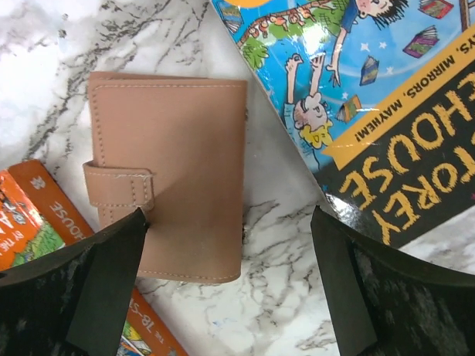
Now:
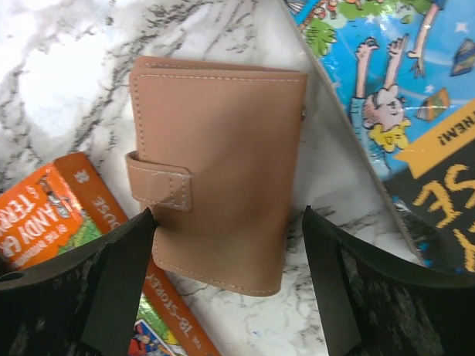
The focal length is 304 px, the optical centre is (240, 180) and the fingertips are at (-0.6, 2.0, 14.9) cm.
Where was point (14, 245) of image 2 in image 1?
out of view
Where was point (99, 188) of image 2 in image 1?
[56, 193]
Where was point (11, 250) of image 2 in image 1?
out of view
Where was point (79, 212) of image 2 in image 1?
[36, 218]
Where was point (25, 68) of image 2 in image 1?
out of view
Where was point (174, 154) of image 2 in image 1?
[134, 157]
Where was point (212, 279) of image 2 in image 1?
[176, 275]
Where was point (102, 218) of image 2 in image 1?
[60, 222]
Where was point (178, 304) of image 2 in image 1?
[140, 302]
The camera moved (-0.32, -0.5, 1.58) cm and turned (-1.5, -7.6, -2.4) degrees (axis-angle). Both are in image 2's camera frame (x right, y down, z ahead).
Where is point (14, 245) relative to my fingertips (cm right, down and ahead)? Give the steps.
Same point in image 1: out of view, so can't triangulate
Depth by eye: about 16.5 cm
Right of the camera: about -12.4 cm
Down from the camera: about 3.6 cm
Offset = (right, down, depth) - fingertips = (-12.4, 3.6, 16.5) - (-0.6, 2.0, 14.9) = (-11.8, 1.6, 1.6) cm
Is that point where the fingertips would close? no
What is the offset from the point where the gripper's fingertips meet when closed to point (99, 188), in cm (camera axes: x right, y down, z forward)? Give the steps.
Same point in image 1: (56, 193)
Lens distortion: small, but the parallax is too slight for a reliable depth
Depth by eye: about 16.6 cm
Right of the camera = (x - centre x) * depth / focal length = (99 - 240) * 16.6 / 304 = -7.7 cm
Down from the camera = (y - centre y) * depth / focal length = (188 - 180) * 16.6 / 304 = 0.4 cm
Offset = (right, down, depth) - fingertips = (-7.7, 0.4, 16.6) - (-0.6, 2.0, 14.9) = (-7.1, -1.6, 1.7) cm
Is that point where the fingertips would close? no
